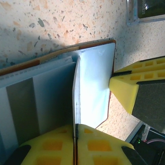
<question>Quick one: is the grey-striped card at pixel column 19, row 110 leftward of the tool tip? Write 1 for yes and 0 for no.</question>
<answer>1</answer>
